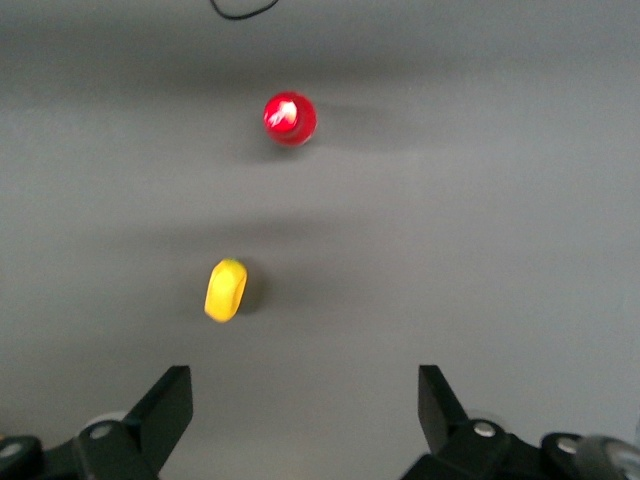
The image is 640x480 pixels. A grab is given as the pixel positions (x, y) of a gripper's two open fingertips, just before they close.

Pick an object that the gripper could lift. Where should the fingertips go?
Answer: [[205, 280], [251, 292]]

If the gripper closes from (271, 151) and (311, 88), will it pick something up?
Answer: Yes

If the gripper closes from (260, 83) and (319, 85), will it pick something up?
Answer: No

